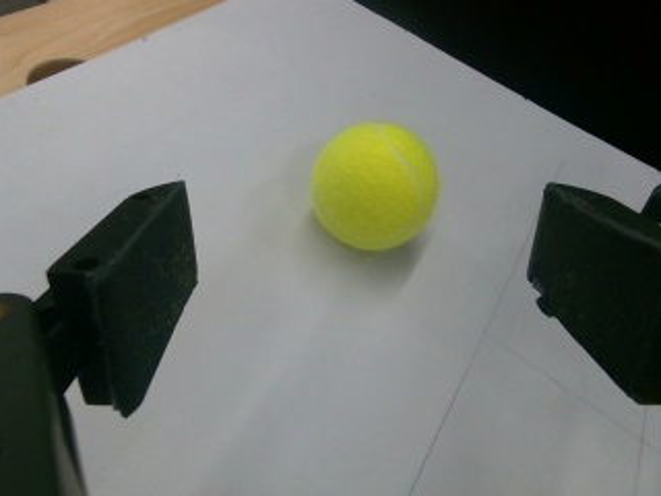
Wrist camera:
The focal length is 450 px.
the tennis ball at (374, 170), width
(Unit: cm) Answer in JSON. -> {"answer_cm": 6.1}
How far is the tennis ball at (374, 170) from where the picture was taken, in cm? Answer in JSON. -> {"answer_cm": 20.8}
